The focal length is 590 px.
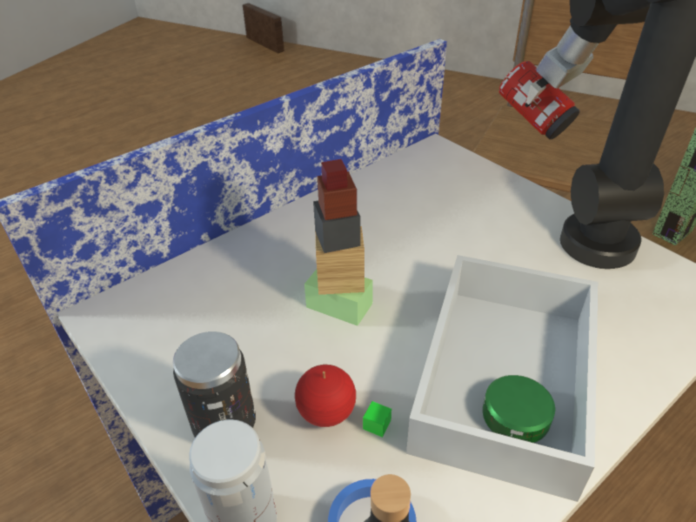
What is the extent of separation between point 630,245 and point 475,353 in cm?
34.1

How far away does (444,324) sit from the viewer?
779mm

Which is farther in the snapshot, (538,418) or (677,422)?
(677,422)

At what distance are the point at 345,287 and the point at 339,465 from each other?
0.253 metres

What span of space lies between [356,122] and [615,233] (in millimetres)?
506

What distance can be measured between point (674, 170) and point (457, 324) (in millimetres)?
2074

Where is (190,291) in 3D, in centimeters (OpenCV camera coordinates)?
(-25.1, 4.8, 94.4)

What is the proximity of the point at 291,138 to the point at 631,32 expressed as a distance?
119.0 cm

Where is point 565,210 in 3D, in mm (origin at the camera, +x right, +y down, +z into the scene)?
(401, -92, 1089)

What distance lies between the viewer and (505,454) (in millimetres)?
657

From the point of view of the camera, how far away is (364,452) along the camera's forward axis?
28.41 inches

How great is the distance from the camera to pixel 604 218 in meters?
0.912

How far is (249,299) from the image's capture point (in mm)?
927

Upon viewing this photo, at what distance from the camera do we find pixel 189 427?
0.753 meters

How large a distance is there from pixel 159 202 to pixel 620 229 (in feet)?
2.414

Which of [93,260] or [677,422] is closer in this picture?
[93,260]

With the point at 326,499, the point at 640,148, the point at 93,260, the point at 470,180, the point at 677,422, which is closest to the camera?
the point at 326,499

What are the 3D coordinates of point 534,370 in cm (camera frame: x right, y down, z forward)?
(25.6, 15.0, 80.9)

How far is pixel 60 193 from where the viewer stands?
82.2cm

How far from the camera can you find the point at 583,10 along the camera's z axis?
3.173 ft

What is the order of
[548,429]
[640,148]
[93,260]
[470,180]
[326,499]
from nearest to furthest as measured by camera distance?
[326,499] → [548,429] → [640,148] → [93,260] → [470,180]

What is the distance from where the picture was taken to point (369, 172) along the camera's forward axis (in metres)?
1.199

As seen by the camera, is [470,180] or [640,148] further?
[470,180]
